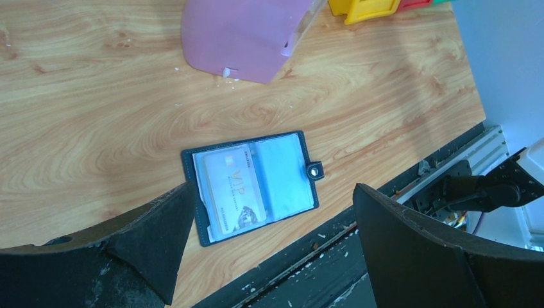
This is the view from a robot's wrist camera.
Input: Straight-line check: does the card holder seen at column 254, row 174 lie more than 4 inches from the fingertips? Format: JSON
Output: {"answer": true}
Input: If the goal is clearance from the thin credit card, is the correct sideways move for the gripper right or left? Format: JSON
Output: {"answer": "right"}
